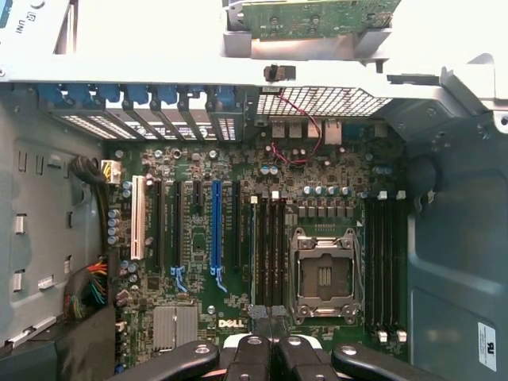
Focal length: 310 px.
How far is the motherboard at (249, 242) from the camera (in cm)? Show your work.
Real size ≈ 32.2 cm
Edge pixels: (112, 246), (406, 238)
Size in pixels = √((406 - 112)² + (246 - 238)²) = 294 px
Depth = focal length · real size / size in pixels = 310 · 32.2 / 294 = 34.0 cm
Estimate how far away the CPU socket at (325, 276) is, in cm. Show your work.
Real size ≈ 8.4 cm
Edge pixels: (325, 237), (325, 316)
Size in pixels = 316 - 237 = 79 px
Depth = focal length · real size / size in pixels = 310 · 8.4 / 79 = 33.0 cm
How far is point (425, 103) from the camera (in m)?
0.236
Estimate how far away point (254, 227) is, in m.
0.320
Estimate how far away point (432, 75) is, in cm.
21.4
